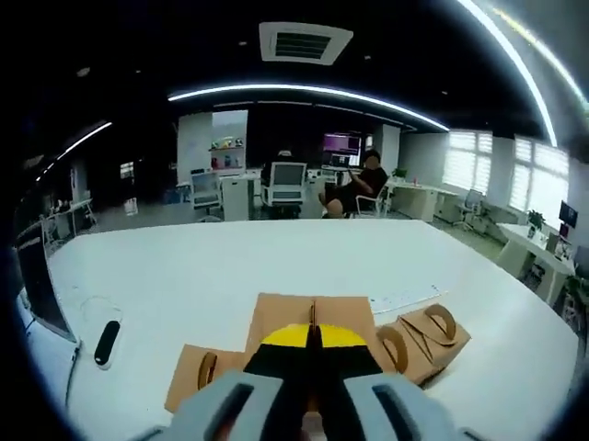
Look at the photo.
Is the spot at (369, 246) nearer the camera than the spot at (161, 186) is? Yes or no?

yes

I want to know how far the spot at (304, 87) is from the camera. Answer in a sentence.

The camera sees the spot at (304, 87) at a depth of 279 cm.

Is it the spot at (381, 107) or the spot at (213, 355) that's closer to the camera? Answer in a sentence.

Between the spot at (381, 107) and the spot at (213, 355), the lens is nearest to the spot at (213, 355).

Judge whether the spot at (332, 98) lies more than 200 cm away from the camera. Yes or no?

yes

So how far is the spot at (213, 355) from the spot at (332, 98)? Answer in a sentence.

From the spot at (213, 355) to the spot at (332, 98) it is 511 cm.

